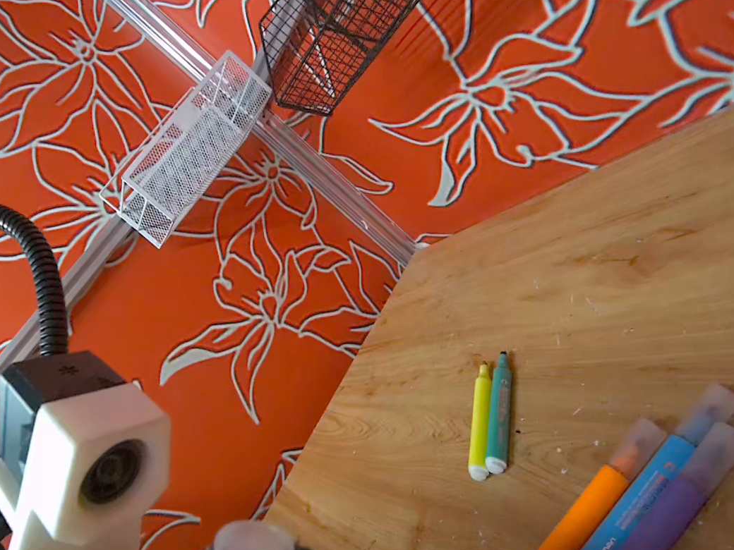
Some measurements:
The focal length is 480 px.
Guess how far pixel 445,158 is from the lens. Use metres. Roughly 0.742 m
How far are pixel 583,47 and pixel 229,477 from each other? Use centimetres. Roughly 67.2 cm
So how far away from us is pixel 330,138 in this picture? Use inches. Roughly 32.3 in
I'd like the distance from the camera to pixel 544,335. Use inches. Roughly 19.0 in
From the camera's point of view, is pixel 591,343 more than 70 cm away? Nope
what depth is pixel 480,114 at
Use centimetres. Roughly 66.7 cm
